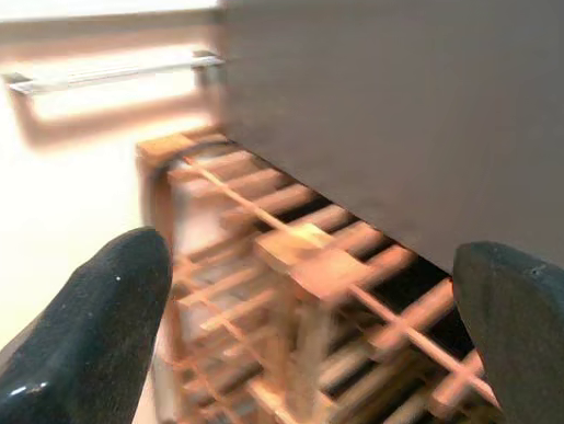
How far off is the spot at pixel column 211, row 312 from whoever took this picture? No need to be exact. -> 66cm
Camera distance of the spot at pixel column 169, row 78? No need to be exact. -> 46cm
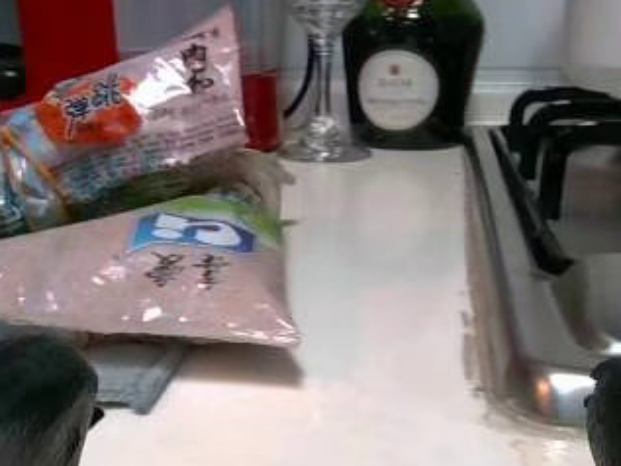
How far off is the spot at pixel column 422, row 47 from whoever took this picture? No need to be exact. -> 53cm
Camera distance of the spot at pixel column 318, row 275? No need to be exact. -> 27cm
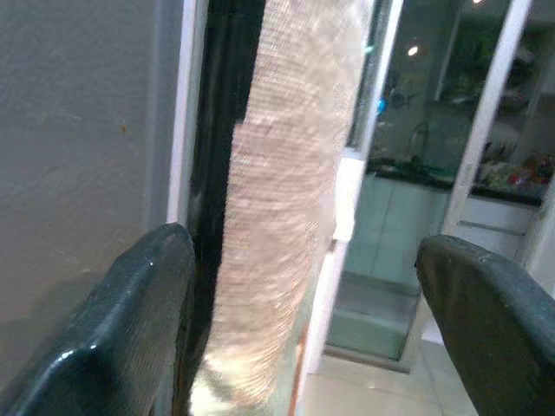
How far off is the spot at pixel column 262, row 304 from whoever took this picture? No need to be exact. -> 11cm
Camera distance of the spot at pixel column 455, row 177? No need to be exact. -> 113cm
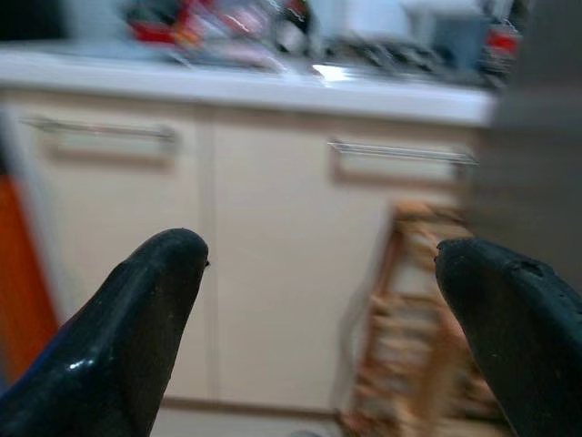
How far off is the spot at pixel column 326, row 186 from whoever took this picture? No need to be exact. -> 56cm
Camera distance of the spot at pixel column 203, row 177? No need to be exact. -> 57cm
